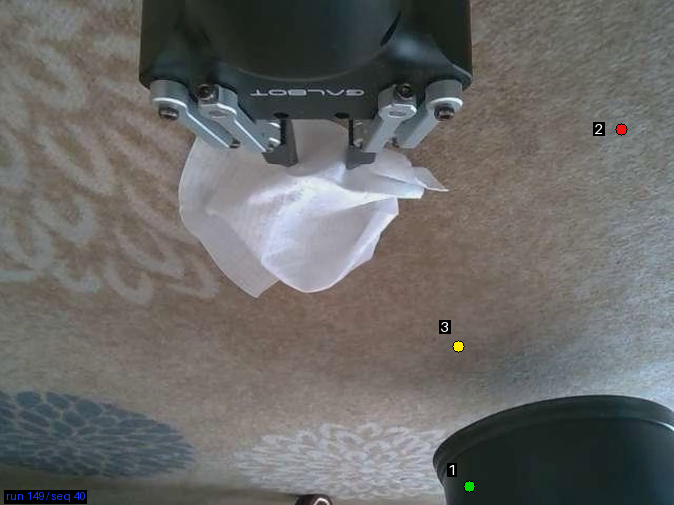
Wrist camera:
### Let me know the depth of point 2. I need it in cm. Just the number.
22.8

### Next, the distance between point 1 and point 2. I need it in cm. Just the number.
29.4

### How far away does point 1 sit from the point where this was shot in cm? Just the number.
34.3

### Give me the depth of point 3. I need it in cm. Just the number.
40.1

